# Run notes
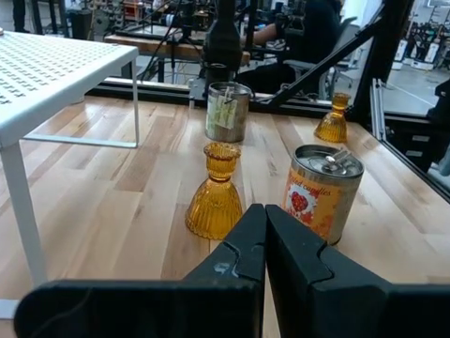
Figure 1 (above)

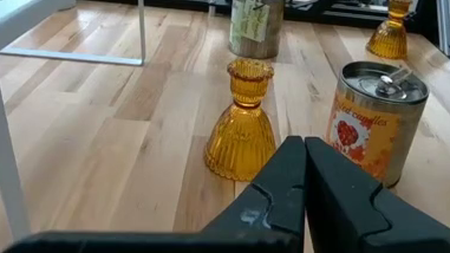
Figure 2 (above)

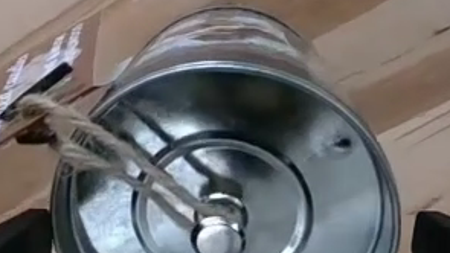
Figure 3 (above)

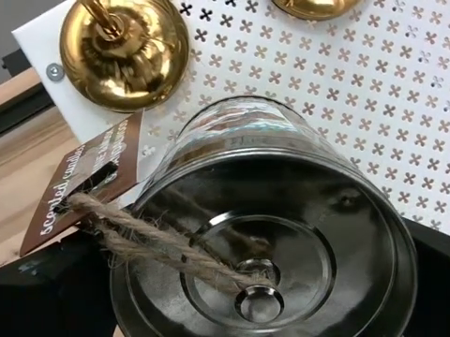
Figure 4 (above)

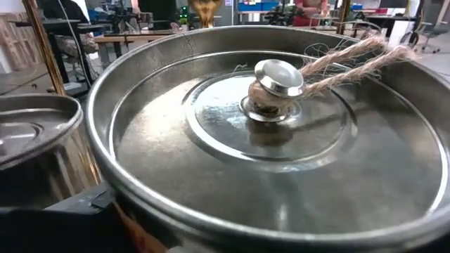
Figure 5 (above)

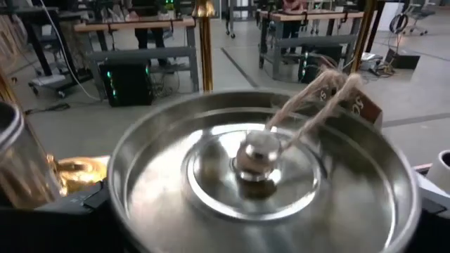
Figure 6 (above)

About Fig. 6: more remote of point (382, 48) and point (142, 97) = point (382, 48)
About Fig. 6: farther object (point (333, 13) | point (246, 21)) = point (246, 21)
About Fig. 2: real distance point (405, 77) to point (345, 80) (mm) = 59
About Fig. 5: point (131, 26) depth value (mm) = 3078
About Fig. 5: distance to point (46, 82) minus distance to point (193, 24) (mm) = 689
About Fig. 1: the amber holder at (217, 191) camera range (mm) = 329
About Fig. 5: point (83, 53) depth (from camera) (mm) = 2917
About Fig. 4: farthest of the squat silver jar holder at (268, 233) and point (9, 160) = point (9, 160)
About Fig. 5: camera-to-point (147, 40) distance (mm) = 2690
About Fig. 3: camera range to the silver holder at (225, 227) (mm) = 103
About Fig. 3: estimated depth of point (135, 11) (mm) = 181
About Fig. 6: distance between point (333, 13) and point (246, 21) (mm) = 3550
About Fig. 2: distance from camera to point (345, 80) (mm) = 308
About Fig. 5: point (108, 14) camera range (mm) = 2849
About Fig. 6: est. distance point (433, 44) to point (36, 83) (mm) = 6526
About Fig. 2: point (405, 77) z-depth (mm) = 318
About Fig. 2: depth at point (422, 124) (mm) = 431
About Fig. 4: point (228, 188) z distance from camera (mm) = 70
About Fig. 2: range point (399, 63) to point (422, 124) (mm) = 189
